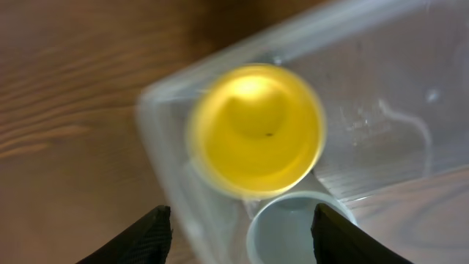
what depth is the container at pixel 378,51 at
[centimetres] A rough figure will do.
approx. 22 centimetres
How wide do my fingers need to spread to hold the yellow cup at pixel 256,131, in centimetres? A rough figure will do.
approx. 8 centimetres
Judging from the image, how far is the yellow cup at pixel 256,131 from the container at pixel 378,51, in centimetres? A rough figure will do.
approx. 15 centimetres
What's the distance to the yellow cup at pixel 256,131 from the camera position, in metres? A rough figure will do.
approx. 0.16 metres
